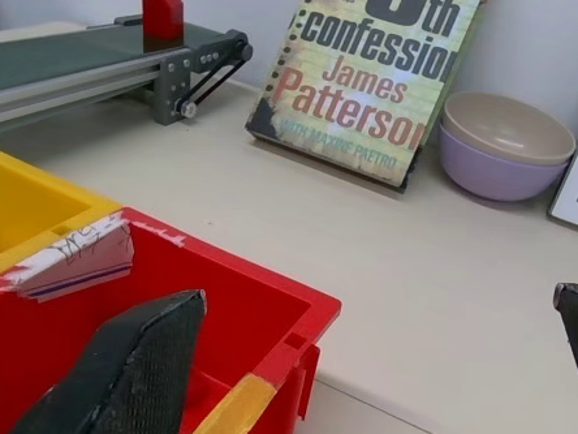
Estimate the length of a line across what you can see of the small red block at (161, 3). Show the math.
True size ≈ 4.1 cm
Opposite edges: (142, 3), (182, 3)
Apparent size = 182 − 142 = 40 px
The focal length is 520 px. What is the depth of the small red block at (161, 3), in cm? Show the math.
Depth = focal length × true size ÷ apparent size = 520 × 4.1 ÷ 40 = 53.3 cm
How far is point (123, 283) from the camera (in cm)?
25.6
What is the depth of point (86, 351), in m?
0.072
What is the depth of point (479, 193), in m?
0.528
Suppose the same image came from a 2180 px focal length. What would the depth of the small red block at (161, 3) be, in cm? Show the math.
Depth = focal length × true size ÷ apparent size = 2180 × 4.1 ÷ 40 = 223.4 cm
